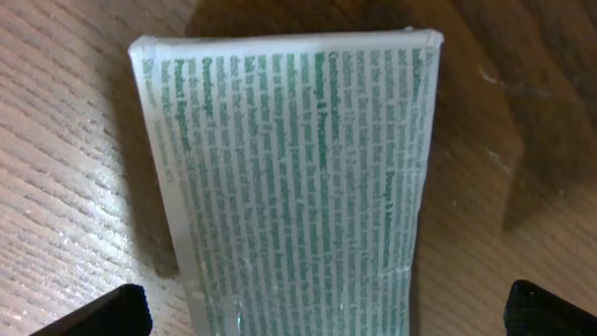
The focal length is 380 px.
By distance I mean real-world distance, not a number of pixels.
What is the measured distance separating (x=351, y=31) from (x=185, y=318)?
0.313 ft

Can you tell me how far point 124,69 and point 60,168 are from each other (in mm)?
31

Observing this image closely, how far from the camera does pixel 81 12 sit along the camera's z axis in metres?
0.08

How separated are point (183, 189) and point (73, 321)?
0.04 meters

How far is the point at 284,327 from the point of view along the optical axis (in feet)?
0.24

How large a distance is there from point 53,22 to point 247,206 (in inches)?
2.44

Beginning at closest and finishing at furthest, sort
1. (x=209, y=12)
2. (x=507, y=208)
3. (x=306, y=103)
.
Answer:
1. (x=306, y=103)
2. (x=209, y=12)
3. (x=507, y=208)

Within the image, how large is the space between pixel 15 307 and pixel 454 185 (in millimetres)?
131

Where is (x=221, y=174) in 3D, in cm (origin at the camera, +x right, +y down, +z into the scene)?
(-1.3, 0.1, 6.3)

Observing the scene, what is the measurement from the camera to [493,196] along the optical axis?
10.3 cm

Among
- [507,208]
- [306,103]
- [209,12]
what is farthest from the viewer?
[507,208]

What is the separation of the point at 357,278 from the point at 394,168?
2.2 centimetres

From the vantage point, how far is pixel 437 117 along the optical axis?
9.3 cm

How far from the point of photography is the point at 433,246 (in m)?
0.11

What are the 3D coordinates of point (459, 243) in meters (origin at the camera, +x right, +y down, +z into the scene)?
(0.048, 0.022, 0.108)

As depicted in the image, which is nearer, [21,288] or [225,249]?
[225,249]

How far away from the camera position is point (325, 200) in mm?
64

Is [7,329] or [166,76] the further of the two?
[7,329]

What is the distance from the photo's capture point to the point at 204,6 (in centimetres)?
8.3

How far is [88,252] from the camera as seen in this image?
10.6 cm

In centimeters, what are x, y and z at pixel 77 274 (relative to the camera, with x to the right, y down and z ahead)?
(-6.2, 3.0, 10.9)

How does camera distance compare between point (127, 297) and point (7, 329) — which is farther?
point (7, 329)

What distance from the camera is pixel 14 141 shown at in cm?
9.4
